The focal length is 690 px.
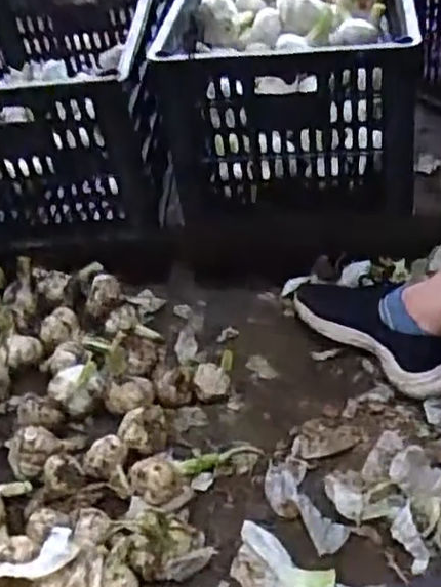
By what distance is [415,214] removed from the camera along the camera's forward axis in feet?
2.873

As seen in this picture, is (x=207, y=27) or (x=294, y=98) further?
(x=207, y=27)

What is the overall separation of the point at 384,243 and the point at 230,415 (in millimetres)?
321

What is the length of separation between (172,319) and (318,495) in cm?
33.7

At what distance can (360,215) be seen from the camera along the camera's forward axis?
87.8cm

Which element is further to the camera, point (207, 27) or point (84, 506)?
point (207, 27)

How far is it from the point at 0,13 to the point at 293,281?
666mm

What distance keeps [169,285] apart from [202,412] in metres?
0.261

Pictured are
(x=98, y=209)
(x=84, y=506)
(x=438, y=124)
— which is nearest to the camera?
(x=84, y=506)

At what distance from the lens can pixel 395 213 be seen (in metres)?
0.875

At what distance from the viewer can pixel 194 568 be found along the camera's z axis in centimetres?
63.8

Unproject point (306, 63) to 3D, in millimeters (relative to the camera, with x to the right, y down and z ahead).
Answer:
(93, -248, 742)

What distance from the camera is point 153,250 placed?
0.958 meters

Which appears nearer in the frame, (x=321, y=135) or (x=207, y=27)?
(x=321, y=135)

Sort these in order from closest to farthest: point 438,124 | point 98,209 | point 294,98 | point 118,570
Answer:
1. point 118,570
2. point 294,98
3. point 98,209
4. point 438,124

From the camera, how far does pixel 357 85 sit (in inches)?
30.40

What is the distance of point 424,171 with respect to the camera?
0.928 m

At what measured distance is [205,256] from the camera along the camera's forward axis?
0.962m

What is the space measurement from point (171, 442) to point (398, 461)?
235mm

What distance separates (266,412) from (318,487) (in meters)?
0.115

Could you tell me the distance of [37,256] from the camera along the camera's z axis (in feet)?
3.188

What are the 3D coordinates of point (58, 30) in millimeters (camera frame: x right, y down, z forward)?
(-258, -430, 1175)

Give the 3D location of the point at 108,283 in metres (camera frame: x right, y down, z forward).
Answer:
(-0.139, -0.013, 0.903)
